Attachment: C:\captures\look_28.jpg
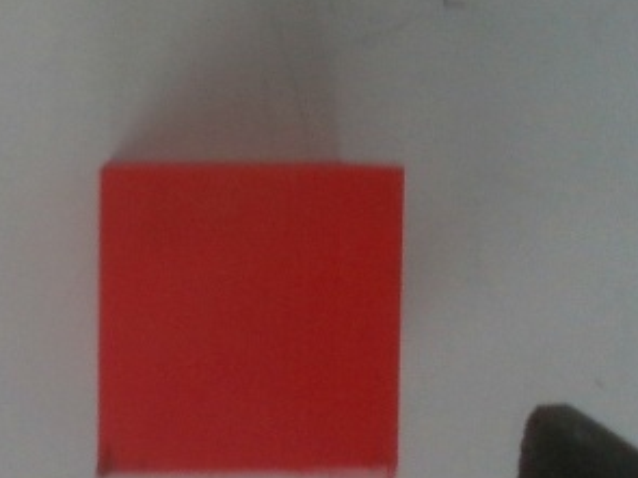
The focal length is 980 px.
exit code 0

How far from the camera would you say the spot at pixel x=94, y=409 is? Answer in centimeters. 19.6
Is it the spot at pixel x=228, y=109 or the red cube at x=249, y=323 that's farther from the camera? spot at pixel x=228, y=109
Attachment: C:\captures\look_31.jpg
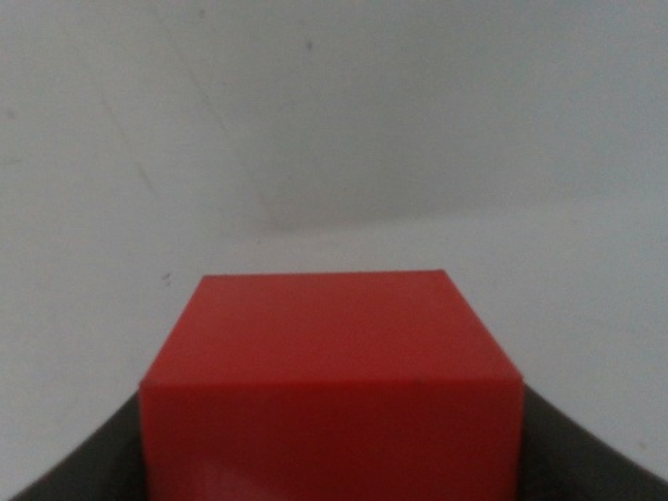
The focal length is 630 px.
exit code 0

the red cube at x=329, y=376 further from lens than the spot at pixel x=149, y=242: no
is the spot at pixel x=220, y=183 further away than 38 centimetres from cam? no
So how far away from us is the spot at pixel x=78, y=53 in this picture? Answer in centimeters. 16.5
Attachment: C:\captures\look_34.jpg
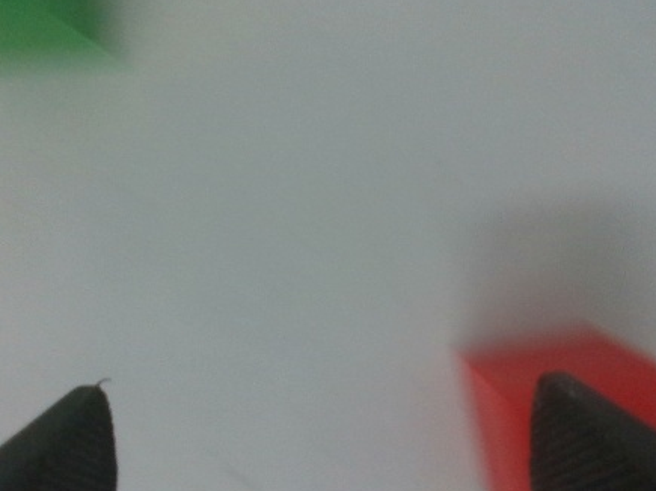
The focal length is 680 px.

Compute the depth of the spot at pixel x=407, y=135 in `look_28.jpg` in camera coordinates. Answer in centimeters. 19.8
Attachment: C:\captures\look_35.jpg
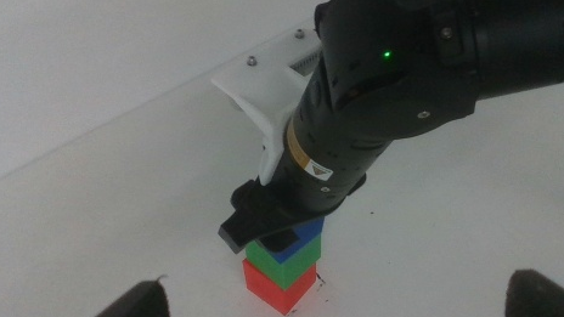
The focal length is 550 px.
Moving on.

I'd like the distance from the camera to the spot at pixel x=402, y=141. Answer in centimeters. 66.8
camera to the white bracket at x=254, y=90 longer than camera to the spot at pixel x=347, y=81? yes
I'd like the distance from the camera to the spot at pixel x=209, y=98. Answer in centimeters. 75.5
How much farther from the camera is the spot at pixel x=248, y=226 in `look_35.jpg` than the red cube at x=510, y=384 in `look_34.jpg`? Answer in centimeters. 15.4
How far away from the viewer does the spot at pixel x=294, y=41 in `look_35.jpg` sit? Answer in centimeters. 38.4
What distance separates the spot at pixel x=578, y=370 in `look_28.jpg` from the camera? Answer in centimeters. 20.9
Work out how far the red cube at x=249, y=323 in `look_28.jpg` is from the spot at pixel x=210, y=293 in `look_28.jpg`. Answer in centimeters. 0.8
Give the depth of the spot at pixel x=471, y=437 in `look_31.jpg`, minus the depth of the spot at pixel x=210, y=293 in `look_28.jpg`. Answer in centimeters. -5.7
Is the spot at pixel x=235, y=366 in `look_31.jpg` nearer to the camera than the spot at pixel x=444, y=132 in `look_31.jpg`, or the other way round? spot at pixel x=235, y=366 in `look_31.jpg`
